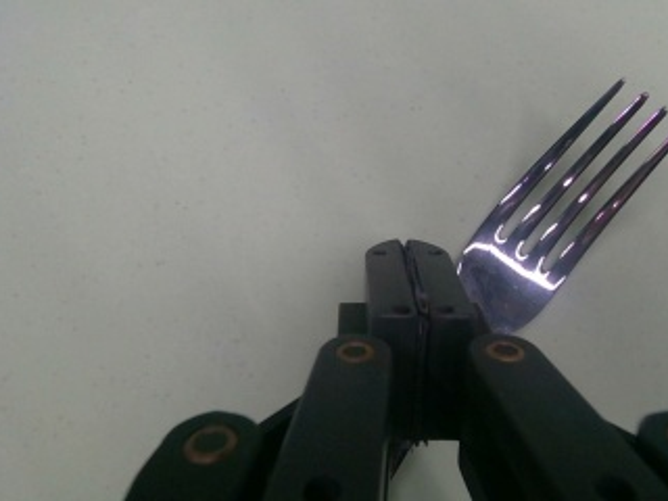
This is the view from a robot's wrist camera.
Operator: Need depth of pixel (389, 228) from the camera.
A) 11.6 centimeters
B) 5.7 centimeters
C) 2.8 centimeters
D) 1.4 centimeters
Robot: A)
Operator: What is the distance between pixel (389, 314) and pixel (13, 140), measured point to point?
A) 24.6 centimeters
B) 11.3 centimeters
C) 53.7 centimeters
Robot: B)
Operator: How far is pixel (389, 314) from where the picture was taken?
A) 3.7 centimeters
B) 2.6 centimeters
C) 5.2 centimeters
D) 7.4 centimeters
Robot: D)
Operator: If I'm looking through this camera, how far away is pixel (535, 239)?
A) 11.2 centimeters
B) 5.9 centimeters
Robot: A)
